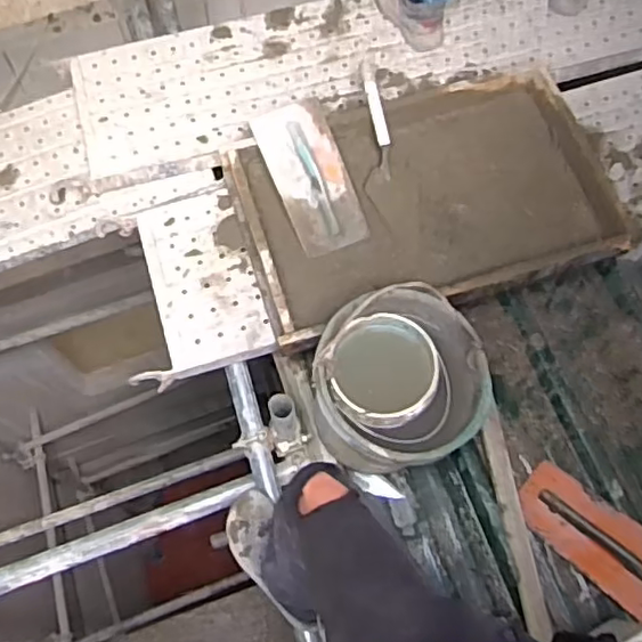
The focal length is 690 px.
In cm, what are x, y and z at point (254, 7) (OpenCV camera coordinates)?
(-22.5, -106.8, 228.6)

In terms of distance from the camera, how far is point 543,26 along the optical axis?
70.89 inches

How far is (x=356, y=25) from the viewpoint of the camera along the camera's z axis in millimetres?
1794

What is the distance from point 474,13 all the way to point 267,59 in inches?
22.36

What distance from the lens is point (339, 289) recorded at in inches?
59.64

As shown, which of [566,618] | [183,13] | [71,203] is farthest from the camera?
[183,13]

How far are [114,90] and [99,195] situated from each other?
292 millimetres

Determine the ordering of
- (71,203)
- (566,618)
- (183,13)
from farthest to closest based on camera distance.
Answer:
1. (183,13)
2. (71,203)
3. (566,618)

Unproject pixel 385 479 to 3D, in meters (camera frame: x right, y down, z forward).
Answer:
(0.139, 0.340, 1.520)

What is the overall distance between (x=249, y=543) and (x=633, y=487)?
32.26 inches

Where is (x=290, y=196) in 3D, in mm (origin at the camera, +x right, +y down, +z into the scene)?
(-68, -274, 1505)

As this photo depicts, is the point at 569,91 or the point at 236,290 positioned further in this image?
the point at 569,91

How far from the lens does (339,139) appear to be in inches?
62.41

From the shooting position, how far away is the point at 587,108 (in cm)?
171.9

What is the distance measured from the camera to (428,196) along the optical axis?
1551 mm

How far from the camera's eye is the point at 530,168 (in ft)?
5.322

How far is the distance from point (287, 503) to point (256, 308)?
62.1 cm

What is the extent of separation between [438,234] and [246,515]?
0.694 meters

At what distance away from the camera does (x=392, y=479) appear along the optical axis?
5.011 feet

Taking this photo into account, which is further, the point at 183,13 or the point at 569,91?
the point at 183,13

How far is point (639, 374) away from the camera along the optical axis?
1.581m

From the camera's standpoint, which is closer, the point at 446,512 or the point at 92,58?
the point at 446,512

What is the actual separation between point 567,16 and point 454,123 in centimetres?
48.8
